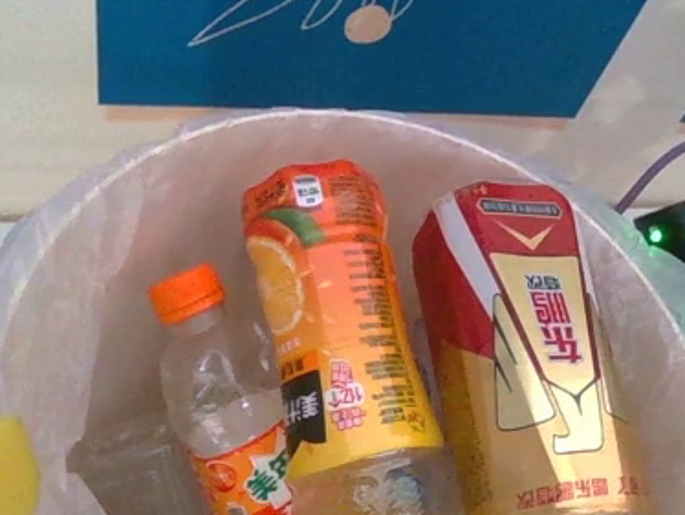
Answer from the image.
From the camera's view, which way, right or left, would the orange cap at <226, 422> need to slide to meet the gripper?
right
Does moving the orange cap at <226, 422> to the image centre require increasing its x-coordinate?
yes
